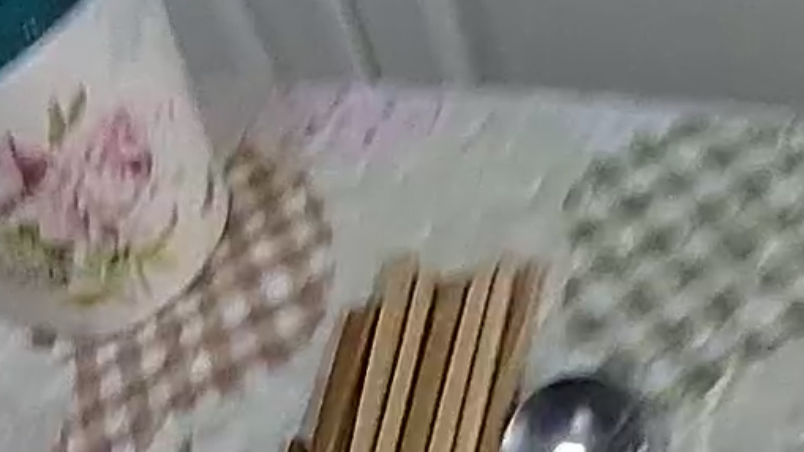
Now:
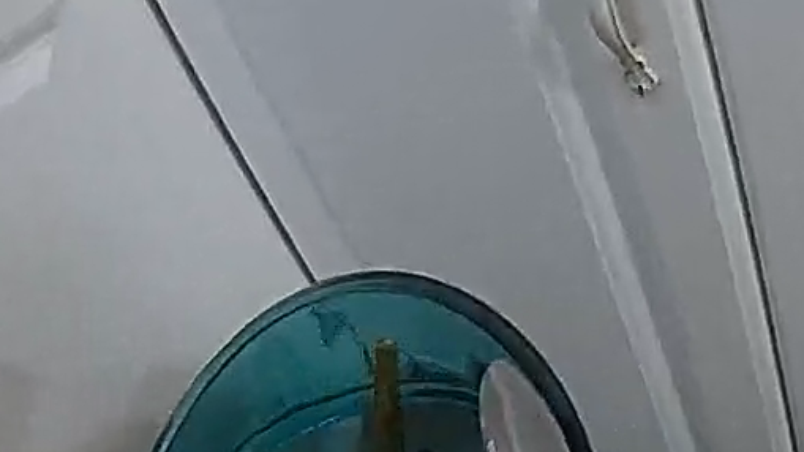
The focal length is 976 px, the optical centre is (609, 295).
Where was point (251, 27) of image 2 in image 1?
out of view
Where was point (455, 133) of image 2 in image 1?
out of view
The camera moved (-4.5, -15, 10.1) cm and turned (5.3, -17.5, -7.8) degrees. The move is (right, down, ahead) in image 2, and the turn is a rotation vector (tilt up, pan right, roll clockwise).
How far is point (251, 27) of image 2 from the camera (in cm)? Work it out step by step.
Same point in image 1: out of view, so can't triangulate
Depth ≈ 61.8 cm
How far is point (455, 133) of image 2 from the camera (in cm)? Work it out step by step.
Same point in image 1: out of view, so can't triangulate
Depth ≈ 58.8 cm
